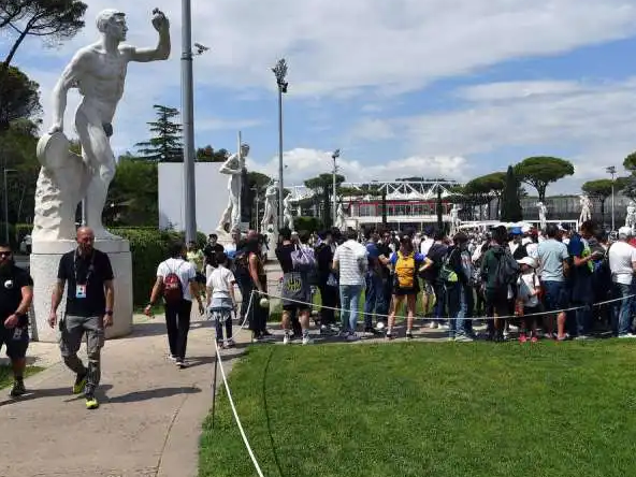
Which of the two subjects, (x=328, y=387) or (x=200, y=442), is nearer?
(x=200, y=442)

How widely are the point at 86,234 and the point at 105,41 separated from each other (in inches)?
184

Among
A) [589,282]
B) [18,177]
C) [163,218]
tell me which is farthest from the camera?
[18,177]

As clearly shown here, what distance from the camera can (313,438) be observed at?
15.6 feet

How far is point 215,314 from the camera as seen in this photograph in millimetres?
8026

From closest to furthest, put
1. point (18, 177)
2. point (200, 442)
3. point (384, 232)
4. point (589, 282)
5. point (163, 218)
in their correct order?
1. point (200, 442)
2. point (589, 282)
3. point (384, 232)
4. point (163, 218)
5. point (18, 177)

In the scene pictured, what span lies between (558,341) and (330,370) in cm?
333

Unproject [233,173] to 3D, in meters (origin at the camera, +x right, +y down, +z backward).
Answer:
(-3.22, -2.49, -25.61)

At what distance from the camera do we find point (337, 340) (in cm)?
907

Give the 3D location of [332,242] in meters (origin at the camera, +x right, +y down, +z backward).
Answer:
(0.23, 0.06, -10.49)

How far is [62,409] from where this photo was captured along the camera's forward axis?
18.9ft

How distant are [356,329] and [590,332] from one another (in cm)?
326

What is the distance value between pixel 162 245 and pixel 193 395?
1031 cm

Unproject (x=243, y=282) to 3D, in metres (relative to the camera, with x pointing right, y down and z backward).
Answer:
(-1.03, 0.60, -9.28)

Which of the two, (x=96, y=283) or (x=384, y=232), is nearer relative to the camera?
(x=96, y=283)

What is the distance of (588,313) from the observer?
8.95 meters

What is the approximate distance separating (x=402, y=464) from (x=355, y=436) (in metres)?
0.62

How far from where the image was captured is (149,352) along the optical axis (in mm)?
8178

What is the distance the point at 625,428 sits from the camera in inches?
190

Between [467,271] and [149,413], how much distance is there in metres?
4.93

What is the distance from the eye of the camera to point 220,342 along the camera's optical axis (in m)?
8.45

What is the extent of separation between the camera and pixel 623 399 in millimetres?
5542

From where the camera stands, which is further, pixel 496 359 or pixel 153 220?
pixel 153 220
